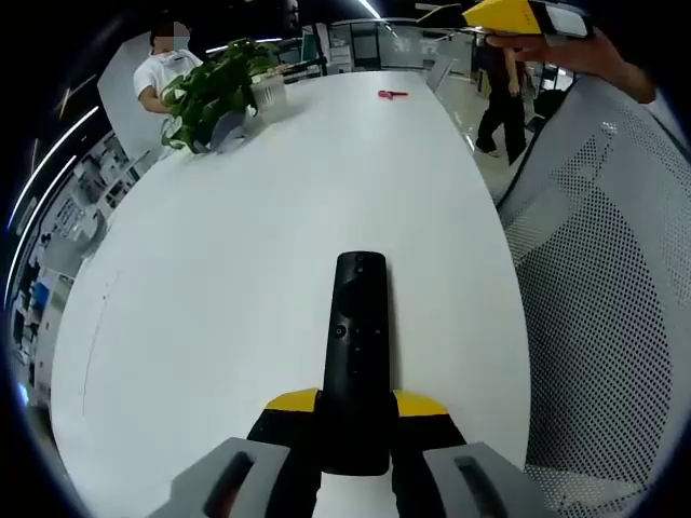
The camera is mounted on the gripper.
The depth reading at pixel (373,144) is 0.31 meters.
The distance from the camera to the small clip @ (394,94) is 0.49 meters.
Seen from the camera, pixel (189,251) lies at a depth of 0.23 meters.
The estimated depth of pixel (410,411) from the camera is 0.08 meters.
